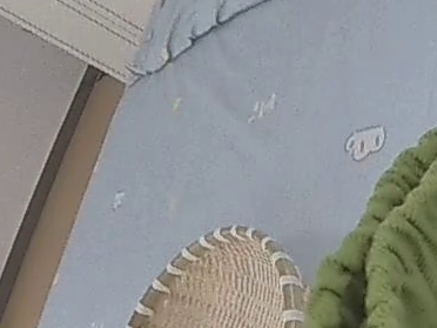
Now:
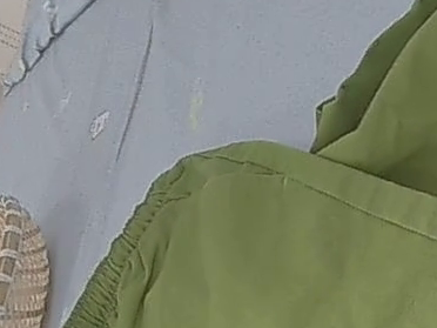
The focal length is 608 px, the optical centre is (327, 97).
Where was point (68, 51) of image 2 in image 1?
[254, 44]
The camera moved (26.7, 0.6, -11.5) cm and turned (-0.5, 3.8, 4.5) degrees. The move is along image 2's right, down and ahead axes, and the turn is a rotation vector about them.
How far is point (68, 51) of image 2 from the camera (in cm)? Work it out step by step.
Match in image 1: (254, 44)
Lens distortion: too large to triangulate
Depth by eye ≈ 97.9 cm
